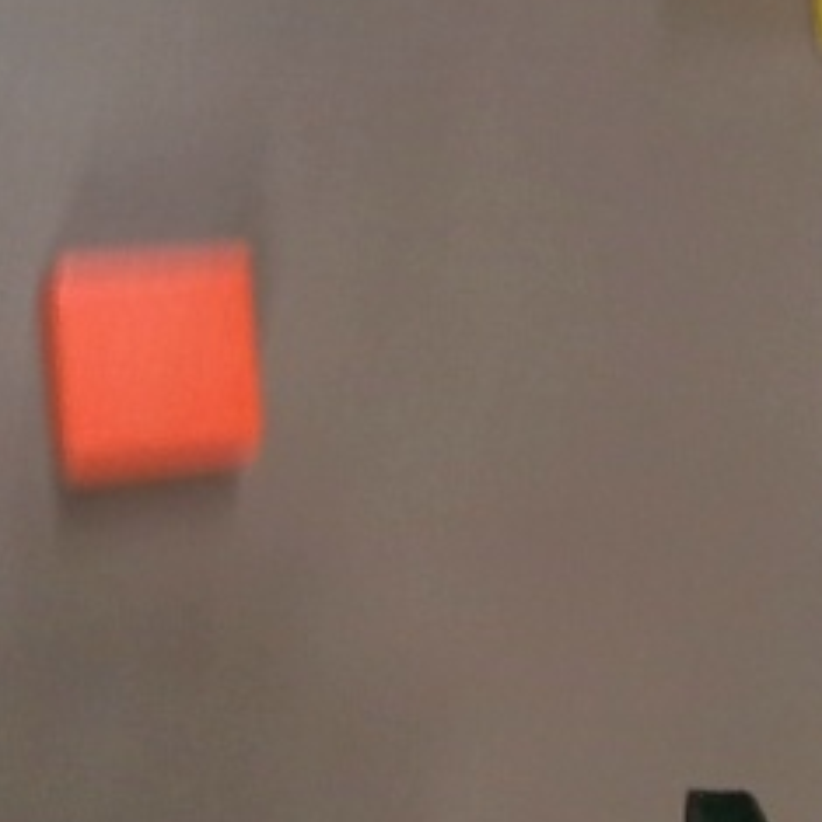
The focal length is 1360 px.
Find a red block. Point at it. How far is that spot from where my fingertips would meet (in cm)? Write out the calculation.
Where the fingertips would meet: pixel (289, 821), depth ≈ 16.4 cm
Red block: pixel (148, 327), depth ≈ 33.8 cm
Forward = object depth - fingertip depth = 33.8 - 16.4 = 17.4 cm
Right of the fingertips ≈ -4.6 cm
Down from the fingertips ≈ -5.8 cm
Straight-line distance = √(forward² + right² + down²) = √(17.4² + (-4.6)² + (-5.8)²) = 18.9 cm
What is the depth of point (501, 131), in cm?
41.9
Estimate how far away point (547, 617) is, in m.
0.420
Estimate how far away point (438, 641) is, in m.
0.409
